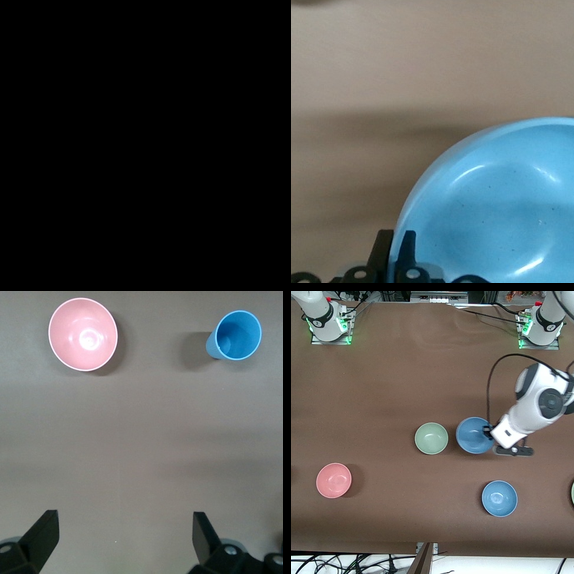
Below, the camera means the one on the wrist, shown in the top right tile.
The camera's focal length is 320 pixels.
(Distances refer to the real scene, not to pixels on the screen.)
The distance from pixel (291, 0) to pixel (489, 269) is 10 inches.
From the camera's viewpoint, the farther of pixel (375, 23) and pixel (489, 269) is pixel (375, 23).
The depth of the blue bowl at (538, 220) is 8 inches.
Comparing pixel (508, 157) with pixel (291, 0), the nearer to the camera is pixel (508, 157).
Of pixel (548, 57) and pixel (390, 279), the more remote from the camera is pixel (548, 57).
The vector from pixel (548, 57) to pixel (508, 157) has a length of 7 inches.
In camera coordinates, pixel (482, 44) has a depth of 12 inches.
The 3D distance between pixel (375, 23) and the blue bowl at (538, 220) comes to 8 inches.
